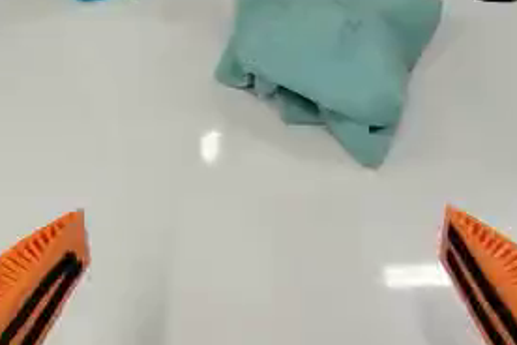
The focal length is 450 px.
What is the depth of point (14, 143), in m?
0.35
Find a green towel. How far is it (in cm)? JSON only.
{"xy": [339, 55], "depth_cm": 35.6}
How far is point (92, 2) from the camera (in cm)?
51.1
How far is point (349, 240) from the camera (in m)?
0.29
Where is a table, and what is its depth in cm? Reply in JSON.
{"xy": [242, 334], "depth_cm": 24.9}
